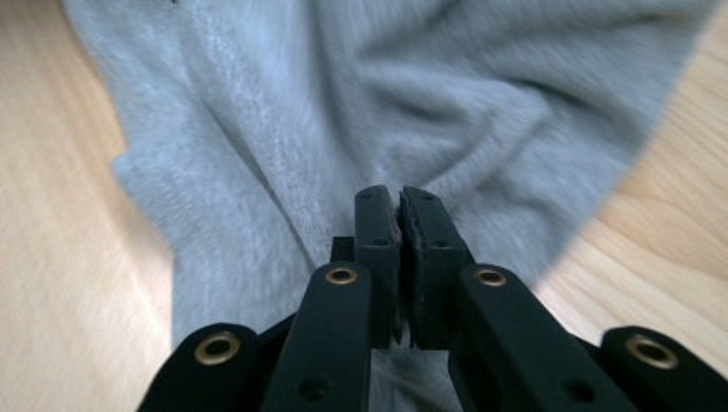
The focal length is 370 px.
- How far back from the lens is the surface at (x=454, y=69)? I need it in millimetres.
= 153
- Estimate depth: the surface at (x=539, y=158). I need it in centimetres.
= 14.2
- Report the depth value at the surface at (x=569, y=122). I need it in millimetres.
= 153
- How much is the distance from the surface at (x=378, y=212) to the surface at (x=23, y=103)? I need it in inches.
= 6.7
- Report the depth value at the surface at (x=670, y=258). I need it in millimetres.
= 137
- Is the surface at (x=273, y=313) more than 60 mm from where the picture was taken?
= Yes
